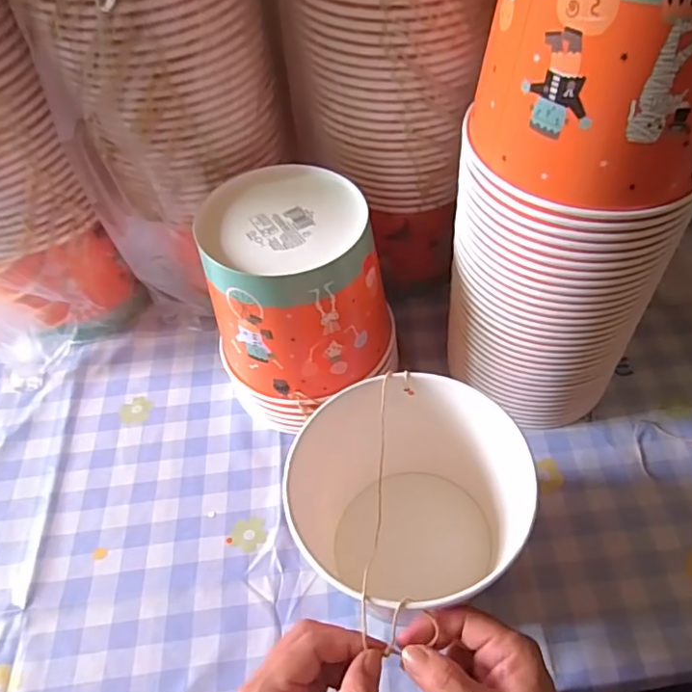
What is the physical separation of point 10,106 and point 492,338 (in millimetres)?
414

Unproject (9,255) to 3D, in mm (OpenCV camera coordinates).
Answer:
(-292, -73, 546)

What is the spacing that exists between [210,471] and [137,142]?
28.2 centimetres

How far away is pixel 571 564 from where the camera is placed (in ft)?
1.411

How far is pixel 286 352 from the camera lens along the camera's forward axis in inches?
18.00

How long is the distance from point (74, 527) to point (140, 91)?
361 millimetres

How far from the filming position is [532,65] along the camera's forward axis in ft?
0.994

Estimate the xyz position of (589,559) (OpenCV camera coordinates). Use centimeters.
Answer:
(20.6, 18.2, 43.0)

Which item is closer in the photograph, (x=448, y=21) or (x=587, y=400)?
(x=448, y=21)

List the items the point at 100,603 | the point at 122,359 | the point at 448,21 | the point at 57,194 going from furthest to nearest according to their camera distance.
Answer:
the point at 122,359
the point at 57,194
the point at 100,603
the point at 448,21

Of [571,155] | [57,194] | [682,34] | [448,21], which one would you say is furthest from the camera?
[57,194]

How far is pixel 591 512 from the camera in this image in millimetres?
459

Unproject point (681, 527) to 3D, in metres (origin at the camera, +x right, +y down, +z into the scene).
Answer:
(0.292, 0.159, 0.436)

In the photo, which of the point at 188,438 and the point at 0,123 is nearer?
the point at 0,123

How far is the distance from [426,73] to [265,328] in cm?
22.6

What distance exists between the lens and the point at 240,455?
0.536 meters

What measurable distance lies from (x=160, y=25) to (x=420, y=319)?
13.72 inches

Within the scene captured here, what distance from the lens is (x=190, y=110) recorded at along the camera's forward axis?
456 mm

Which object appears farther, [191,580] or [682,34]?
[191,580]

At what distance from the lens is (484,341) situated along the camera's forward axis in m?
0.470

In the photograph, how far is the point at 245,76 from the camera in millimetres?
461

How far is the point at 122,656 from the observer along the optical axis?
43.2 centimetres

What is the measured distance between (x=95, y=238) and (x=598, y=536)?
0.543m
